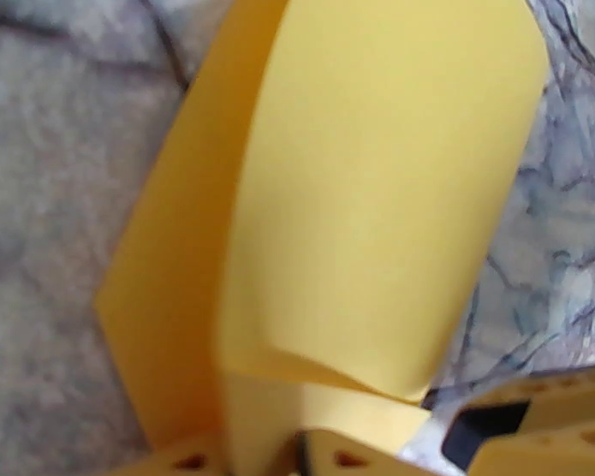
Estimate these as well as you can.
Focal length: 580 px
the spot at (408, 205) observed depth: 0.119 meters
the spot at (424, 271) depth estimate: 0.129 meters
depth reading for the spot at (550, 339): 0.221 meters
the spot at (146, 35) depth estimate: 0.075 meters
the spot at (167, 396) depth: 0.091 meters
